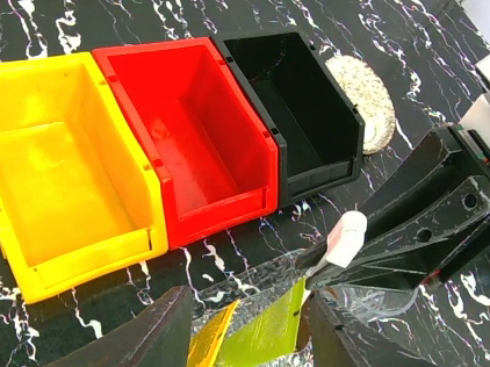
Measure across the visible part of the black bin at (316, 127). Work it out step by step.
Actual size ≈ 18.2 cm
Edges: (268, 32), (330, 187)
Size in pixels = sqrt((330 - 268)^2 + (187 - 32)^2) = 167 px
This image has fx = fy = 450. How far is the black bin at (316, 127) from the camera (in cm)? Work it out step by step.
Distance from the camera = focal length * actual size / size in pixels = 450 * 18.2 / 167 = 49.0 cm
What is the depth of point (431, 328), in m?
0.501
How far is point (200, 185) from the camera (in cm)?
46.6
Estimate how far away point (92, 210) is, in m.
0.412
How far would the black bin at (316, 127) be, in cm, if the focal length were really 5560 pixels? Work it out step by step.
Distance from the camera = focal length * actual size / size in pixels = 5560 * 18.2 / 167 = 605.9 cm
